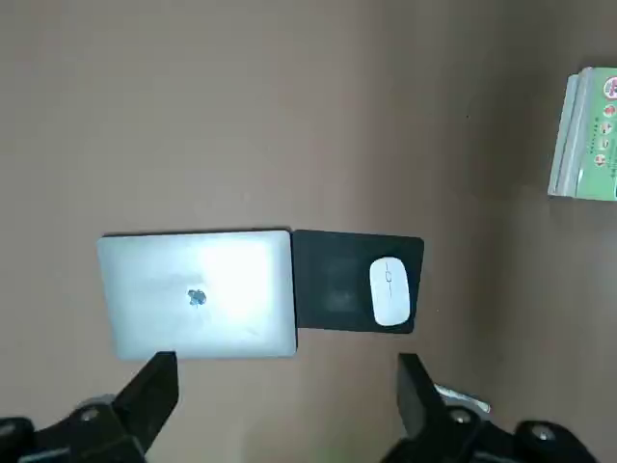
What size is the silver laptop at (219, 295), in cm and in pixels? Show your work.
True span ~ 30.2 cm
Opposite edges: (106, 300), (292, 292)
Span in pixels = sqrt((292 - 106)**2 + (300 - 292)**2) = 186 px
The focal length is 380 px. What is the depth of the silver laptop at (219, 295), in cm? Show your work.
Distance from the camera = focal length * true span / span in pixels = 380 * 30.2 / 186 = 61.7 cm
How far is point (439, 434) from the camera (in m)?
0.088
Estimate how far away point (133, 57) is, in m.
0.538
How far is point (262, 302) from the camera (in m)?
0.599
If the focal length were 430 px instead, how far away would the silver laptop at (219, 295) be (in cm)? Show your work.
Distance from the camera = focal length * true span / span in pixels = 430 * 30.2 / 186 = 69.8 cm
